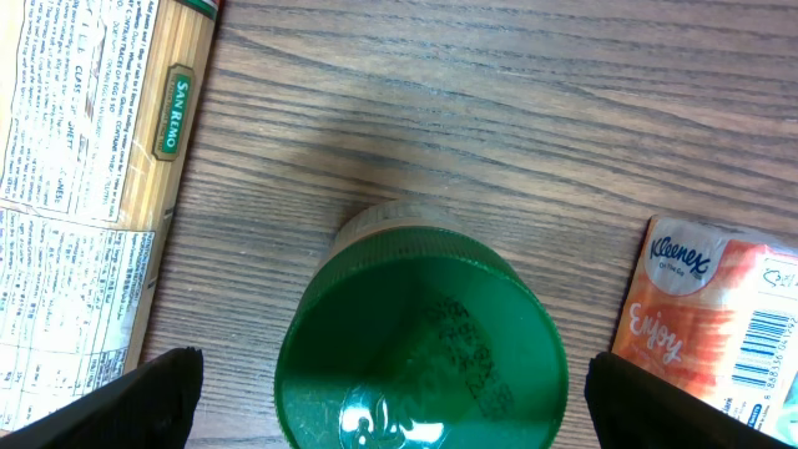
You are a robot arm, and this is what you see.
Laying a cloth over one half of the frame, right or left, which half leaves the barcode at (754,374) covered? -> Right
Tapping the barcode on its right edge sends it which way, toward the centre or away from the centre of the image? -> Toward the centre
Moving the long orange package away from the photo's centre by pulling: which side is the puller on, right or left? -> Right
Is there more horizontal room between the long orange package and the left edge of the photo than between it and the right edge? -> Yes
